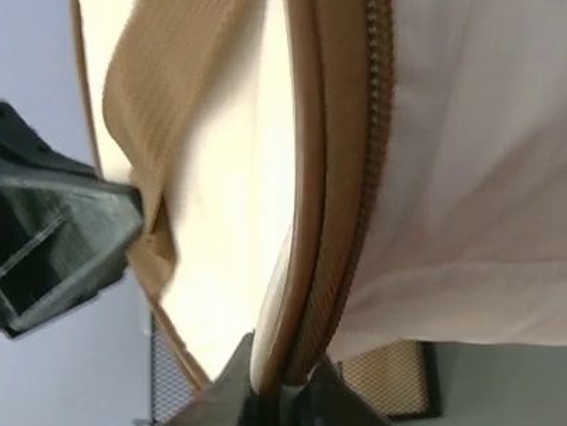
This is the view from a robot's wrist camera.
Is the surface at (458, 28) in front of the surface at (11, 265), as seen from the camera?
yes
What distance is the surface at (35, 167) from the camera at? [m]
0.228 m
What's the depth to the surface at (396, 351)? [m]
0.505 m
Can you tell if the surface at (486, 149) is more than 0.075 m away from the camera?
yes
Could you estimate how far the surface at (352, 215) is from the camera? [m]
0.093 m
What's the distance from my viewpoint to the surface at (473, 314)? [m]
0.167 m
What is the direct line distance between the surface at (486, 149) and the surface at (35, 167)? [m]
0.177 m
